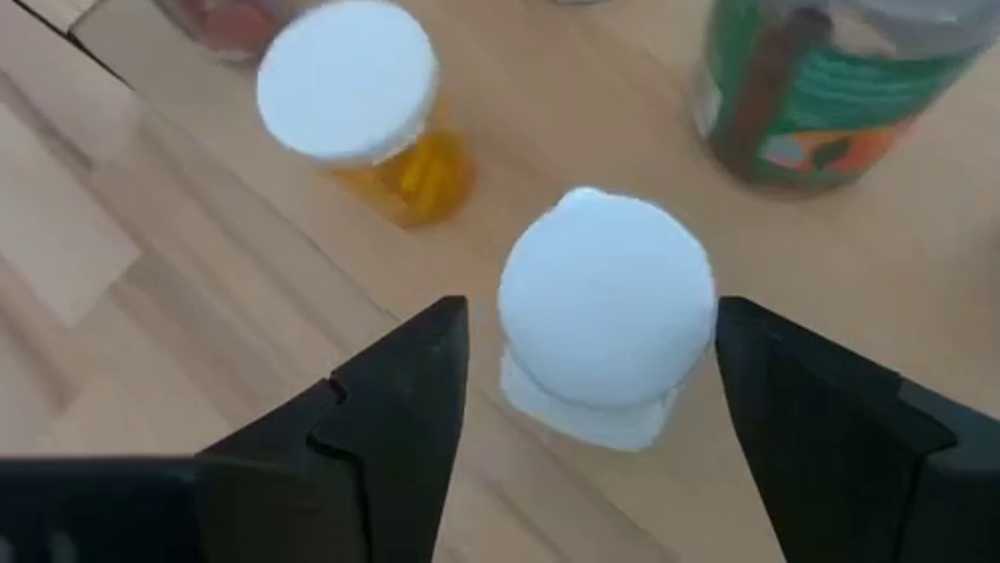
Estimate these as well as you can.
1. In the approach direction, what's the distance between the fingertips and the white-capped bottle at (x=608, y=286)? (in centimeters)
1
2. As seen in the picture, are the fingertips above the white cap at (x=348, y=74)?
no
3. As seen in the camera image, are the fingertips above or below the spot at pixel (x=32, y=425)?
above
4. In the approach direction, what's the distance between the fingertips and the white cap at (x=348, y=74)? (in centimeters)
7
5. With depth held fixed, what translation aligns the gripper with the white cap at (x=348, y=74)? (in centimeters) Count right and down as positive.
[-6, -3]
